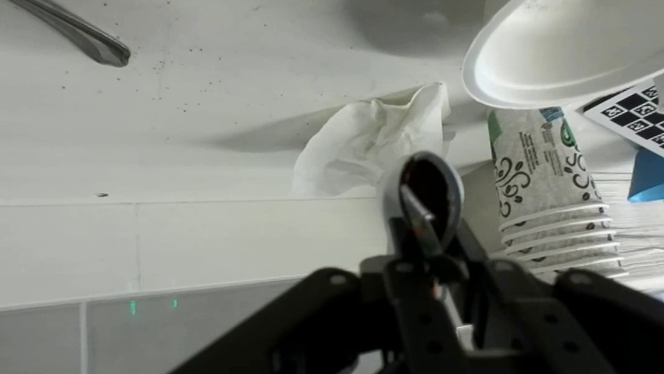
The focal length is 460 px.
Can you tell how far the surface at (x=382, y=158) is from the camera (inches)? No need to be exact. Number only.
16
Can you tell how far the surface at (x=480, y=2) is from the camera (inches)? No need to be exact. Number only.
11
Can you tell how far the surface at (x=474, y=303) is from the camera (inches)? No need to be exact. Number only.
5
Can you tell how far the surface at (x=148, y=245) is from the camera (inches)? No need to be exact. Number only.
21
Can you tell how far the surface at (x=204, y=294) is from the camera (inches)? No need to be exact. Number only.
21
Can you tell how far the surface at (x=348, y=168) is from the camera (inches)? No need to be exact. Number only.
17
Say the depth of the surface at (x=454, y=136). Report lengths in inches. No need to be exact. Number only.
17
